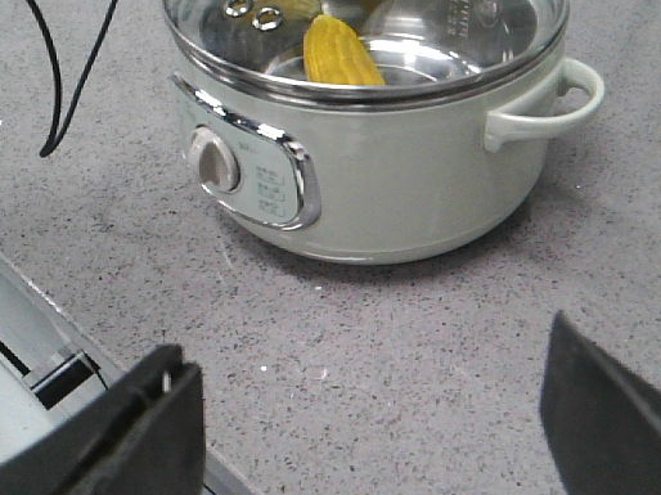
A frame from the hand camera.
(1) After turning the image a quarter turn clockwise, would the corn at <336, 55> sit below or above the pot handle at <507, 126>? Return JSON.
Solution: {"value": "above"}
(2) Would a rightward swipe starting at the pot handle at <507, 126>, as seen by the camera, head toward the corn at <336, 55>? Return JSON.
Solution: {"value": "no"}
